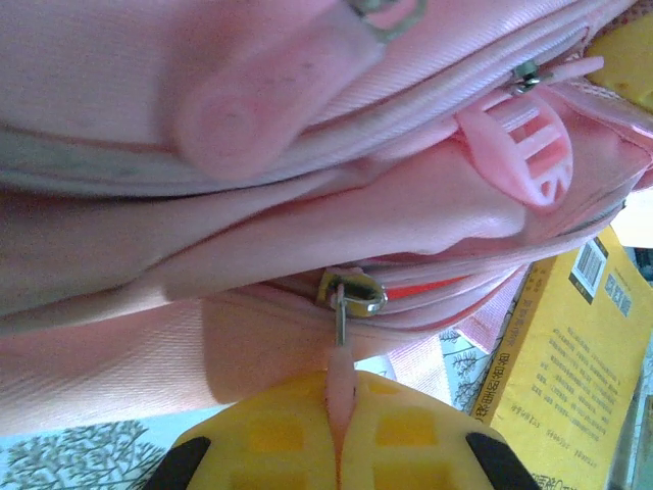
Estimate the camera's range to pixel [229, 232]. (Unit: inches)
3.4 in.
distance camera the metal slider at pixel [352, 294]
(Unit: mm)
103 mm.
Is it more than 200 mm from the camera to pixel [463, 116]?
No.
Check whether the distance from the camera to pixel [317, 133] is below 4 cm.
No.
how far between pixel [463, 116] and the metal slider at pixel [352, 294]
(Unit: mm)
51 mm.
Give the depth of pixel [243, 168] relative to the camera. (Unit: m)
0.082 m.
